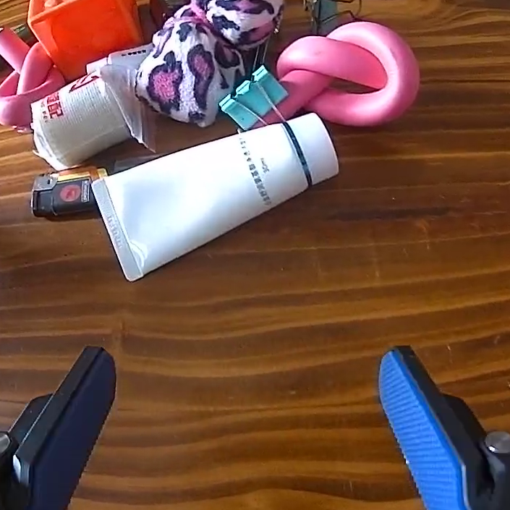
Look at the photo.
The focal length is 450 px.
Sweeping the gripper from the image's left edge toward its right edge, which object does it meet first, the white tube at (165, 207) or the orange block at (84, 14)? The orange block.
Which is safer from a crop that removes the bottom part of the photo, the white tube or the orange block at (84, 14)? The orange block.
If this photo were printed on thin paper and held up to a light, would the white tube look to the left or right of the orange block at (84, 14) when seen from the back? Left.
